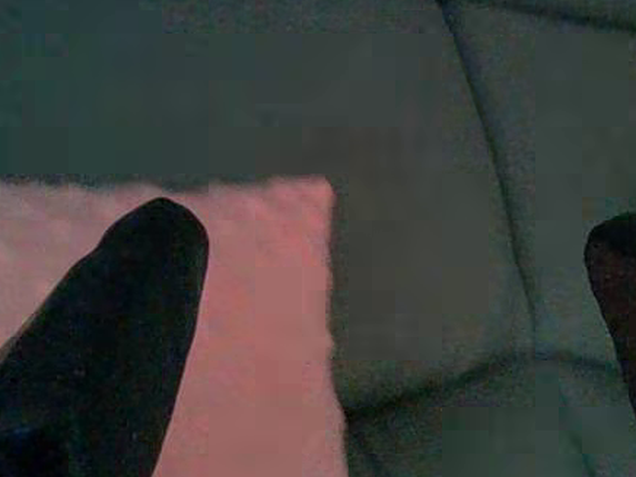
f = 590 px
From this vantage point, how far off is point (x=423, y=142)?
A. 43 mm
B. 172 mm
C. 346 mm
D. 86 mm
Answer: C
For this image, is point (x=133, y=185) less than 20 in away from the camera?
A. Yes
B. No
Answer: A
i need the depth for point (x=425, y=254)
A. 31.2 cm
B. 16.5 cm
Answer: A
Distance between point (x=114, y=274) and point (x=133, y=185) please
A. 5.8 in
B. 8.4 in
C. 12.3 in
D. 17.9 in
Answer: B
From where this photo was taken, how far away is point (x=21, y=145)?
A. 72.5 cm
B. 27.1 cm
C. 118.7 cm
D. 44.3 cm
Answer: B
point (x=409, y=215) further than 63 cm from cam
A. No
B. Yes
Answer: A
